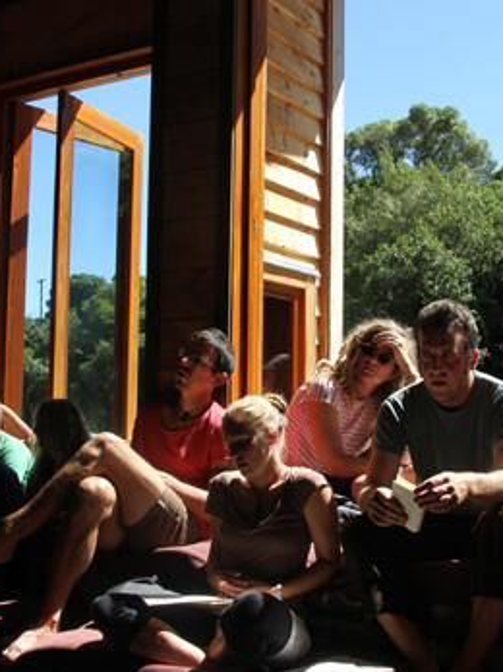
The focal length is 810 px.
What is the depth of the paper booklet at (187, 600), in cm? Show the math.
Edges: (142, 599), (232, 602)
Real span ≈ 28.5 cm
Span in the image = √((232 − 142)² + (602 − 599)²) = 90 px
Distance from the camera = focal length × real span / span in the image = 810 × 28.5 / 90 = 256.5 cm
